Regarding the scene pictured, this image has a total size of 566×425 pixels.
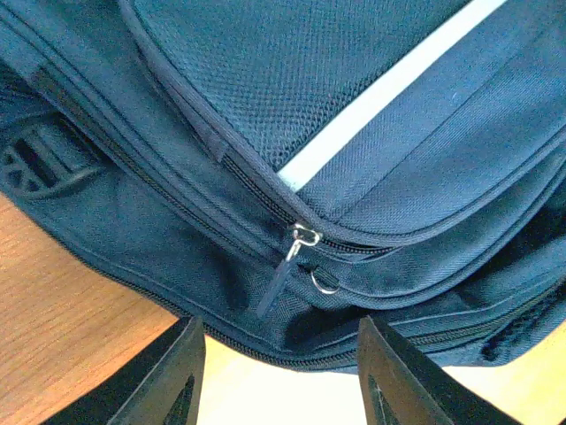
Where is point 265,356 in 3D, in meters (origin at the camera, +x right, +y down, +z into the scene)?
(-0.006, 0.057, 0.138)

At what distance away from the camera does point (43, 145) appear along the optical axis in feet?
0.476

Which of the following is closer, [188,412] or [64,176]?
[188,412]

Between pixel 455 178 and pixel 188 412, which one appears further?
pixel 455 178

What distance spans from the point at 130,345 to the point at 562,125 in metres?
0.227

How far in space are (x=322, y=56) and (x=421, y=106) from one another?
1.61 inches

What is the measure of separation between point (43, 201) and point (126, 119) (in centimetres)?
5.4

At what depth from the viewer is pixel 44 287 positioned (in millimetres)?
186

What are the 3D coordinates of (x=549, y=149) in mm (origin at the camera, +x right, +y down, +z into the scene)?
(109, -26, 137)

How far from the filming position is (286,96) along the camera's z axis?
0.120 meters

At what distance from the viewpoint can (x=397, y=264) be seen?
0.506 feet

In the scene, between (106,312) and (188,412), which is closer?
(188,412)

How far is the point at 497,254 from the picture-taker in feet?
0.525

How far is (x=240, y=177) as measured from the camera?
125 millimetres

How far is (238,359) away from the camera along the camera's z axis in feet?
0.633

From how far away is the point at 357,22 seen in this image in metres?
0.134

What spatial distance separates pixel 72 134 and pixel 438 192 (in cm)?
15.2

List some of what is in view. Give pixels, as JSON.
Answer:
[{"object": "small metal ring", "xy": [325, 282]}]
